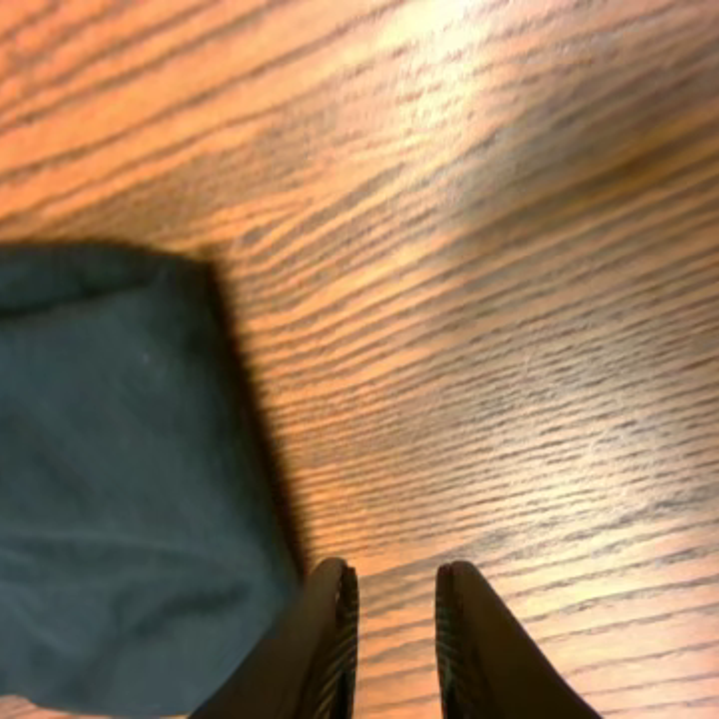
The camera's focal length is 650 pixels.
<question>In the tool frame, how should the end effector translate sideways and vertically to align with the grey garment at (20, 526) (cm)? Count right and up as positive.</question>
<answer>-11.2, -5.5</answer>
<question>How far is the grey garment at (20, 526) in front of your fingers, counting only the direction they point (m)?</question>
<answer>0.081</answer>
